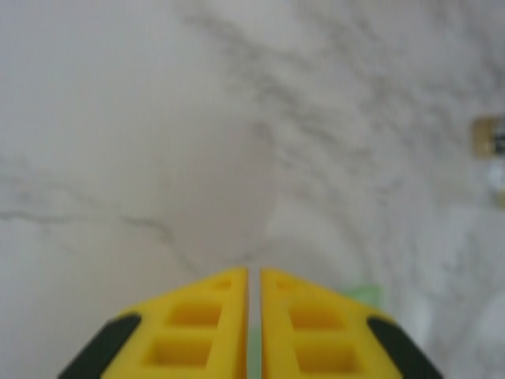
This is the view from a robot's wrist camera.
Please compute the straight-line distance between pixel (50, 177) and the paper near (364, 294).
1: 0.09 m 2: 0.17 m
2
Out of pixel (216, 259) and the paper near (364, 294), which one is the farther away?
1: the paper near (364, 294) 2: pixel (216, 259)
1
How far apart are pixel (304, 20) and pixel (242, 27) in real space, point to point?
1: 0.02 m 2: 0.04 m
2
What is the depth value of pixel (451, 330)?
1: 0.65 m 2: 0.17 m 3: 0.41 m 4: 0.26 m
4
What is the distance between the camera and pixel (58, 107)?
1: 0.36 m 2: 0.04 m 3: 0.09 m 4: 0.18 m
3
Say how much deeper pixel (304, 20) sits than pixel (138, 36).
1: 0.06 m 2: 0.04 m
2
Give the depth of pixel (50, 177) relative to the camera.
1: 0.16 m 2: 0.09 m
2
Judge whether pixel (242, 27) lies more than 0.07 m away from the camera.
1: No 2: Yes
2
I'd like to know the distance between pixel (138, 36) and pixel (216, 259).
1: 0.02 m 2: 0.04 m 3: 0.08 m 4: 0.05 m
3
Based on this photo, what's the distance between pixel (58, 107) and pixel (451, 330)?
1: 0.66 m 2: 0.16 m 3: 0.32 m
3
